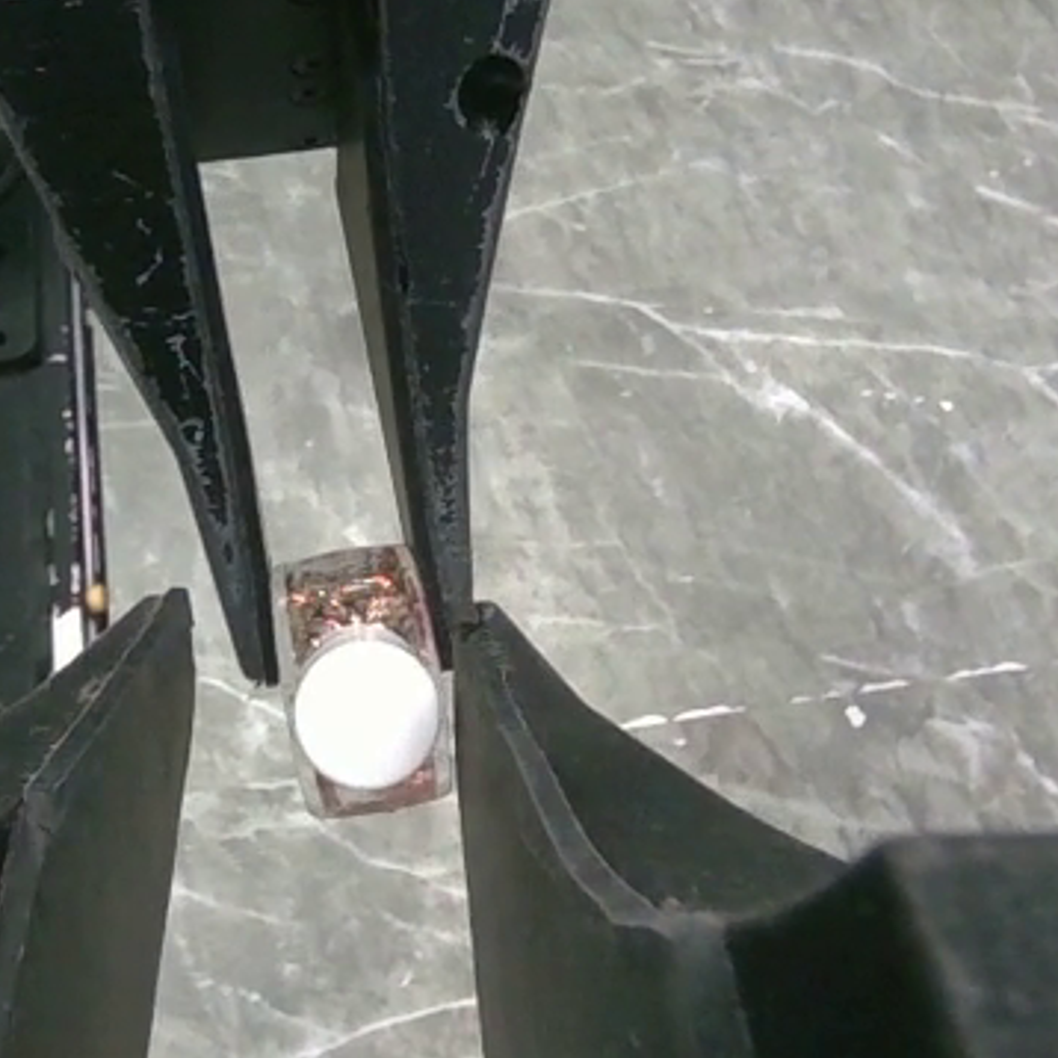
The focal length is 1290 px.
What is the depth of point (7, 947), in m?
0.078
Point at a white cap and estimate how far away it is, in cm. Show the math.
Position in the image: (370, 710)
Edges: (366, 636), (366, 790)
Size in the image = 790 − 636 = 154 px
Actual size ≈ 1.6 cm
Depth = focal length × actual size ÷ size in the image = 1290 × 1.6 ÷ 154 = 13.4 cm
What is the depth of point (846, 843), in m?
0.424
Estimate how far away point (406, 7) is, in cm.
12.8
